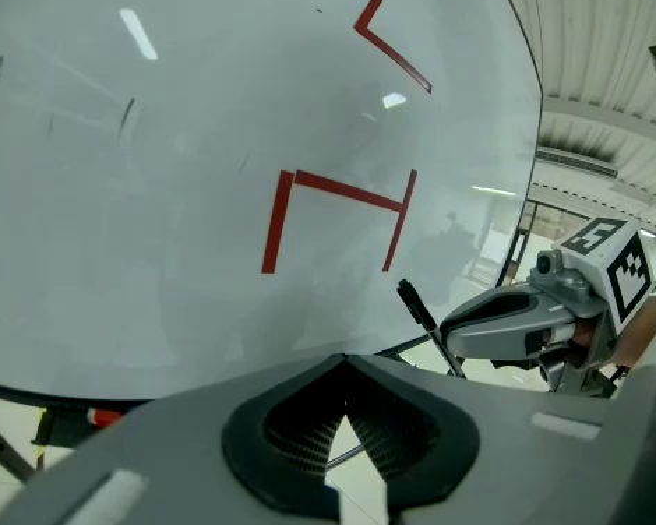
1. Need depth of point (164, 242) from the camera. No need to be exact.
122mm
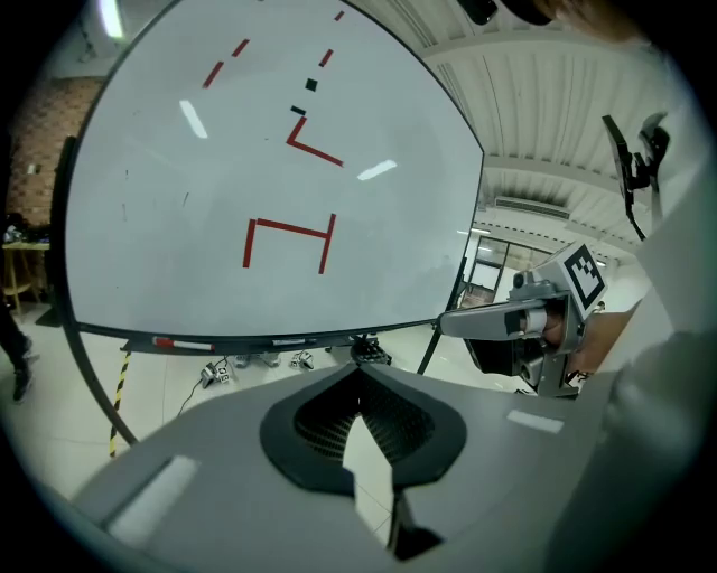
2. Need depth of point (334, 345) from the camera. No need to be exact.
383mm
